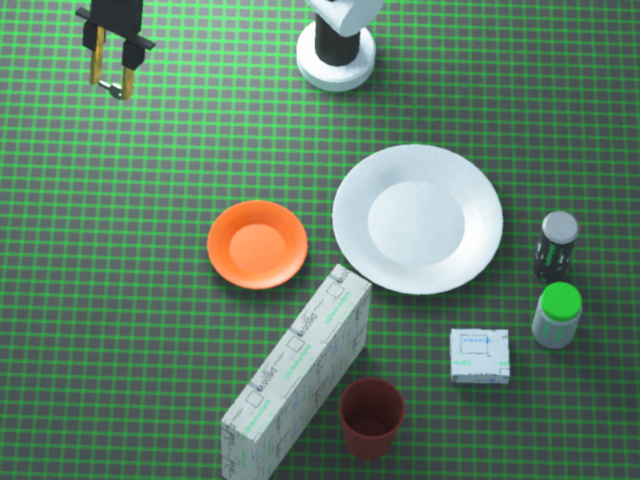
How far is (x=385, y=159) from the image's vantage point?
10.613 feet

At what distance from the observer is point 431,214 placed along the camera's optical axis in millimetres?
3208

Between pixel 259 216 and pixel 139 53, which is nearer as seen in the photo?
pixel 139 53

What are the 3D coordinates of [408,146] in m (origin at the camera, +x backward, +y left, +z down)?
(-3.242, -0.134, -0.142)

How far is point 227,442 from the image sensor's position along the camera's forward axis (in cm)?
288.3

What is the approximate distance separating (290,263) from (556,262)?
390 millimetres

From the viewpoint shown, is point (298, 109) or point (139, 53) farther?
point (298, 109)

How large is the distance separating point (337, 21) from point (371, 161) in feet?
0.754

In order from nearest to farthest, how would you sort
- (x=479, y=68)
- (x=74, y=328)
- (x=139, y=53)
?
(x=139, y=53), (x=74, y=328), (x=479, y=68)

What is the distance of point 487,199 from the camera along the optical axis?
10.524 feet

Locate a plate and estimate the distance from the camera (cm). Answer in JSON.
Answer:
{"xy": [257, 244], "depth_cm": 317.5}

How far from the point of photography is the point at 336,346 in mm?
2943

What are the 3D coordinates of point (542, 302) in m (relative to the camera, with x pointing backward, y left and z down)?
(-3.035, -0.316, 0.089)

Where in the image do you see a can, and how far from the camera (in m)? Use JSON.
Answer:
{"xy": [555, 246], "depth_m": 3.058}

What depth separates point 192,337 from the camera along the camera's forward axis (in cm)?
310.5

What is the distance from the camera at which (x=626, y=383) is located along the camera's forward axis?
3.091 meters

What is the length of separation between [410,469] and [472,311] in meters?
0.267

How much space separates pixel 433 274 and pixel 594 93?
1.363ft

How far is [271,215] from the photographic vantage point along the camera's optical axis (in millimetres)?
3190
